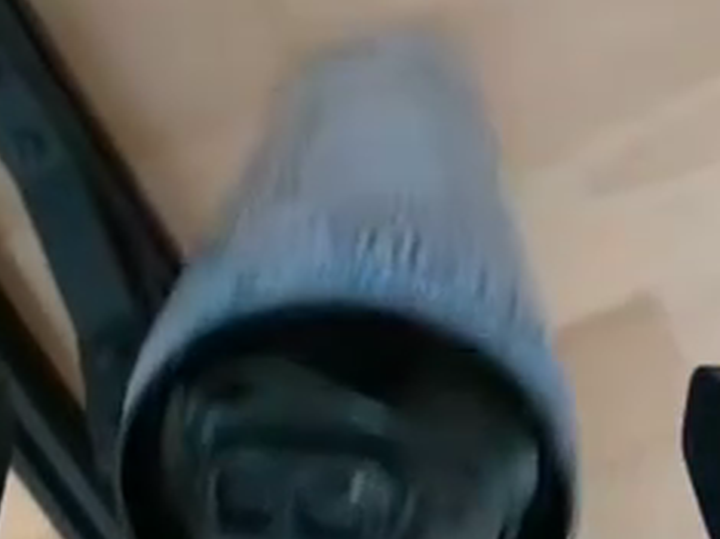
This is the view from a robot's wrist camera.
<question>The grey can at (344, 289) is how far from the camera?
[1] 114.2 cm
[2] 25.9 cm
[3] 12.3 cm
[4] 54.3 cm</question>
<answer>[3] 12.3 cm</answer>
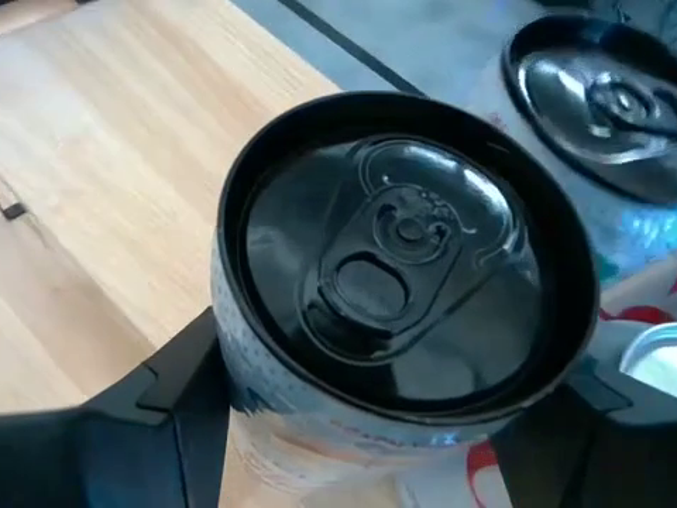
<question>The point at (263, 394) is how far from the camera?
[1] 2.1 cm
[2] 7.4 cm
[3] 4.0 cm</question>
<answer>[2] 7.4 cm</answer>
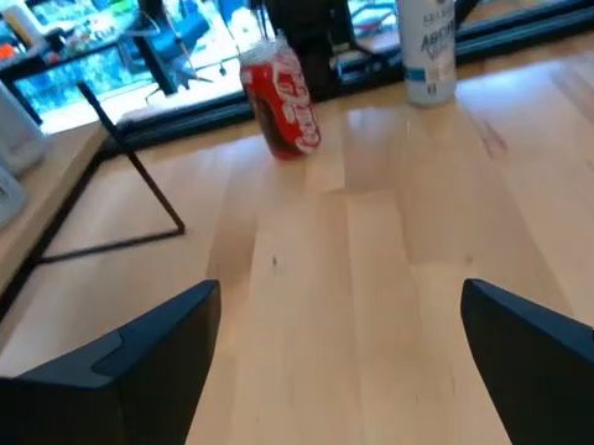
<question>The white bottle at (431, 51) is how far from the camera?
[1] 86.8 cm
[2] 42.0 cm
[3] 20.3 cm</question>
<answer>[2] 42.0 cm</answer>
